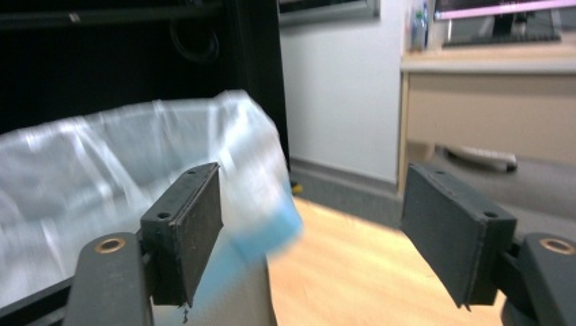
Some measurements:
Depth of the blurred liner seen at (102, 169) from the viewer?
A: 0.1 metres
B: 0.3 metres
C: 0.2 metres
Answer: B
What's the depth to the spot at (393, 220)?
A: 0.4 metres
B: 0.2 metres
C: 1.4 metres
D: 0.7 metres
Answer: C
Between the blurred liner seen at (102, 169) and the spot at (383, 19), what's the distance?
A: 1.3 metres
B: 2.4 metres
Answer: A
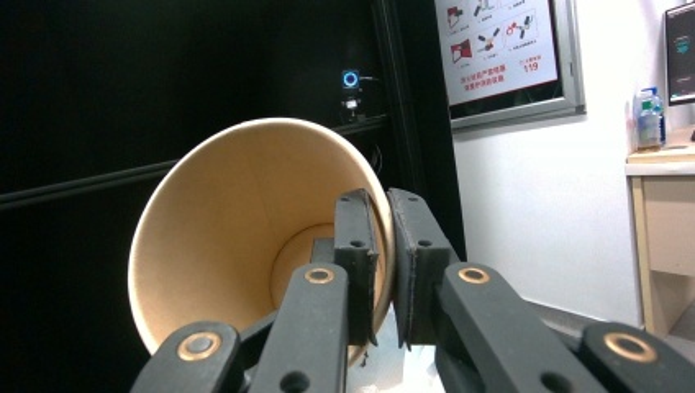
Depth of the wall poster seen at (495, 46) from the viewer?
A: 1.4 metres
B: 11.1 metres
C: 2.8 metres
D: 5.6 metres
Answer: A
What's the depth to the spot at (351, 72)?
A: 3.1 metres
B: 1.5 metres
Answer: B
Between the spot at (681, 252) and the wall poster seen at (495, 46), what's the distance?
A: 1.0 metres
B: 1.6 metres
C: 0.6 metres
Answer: A
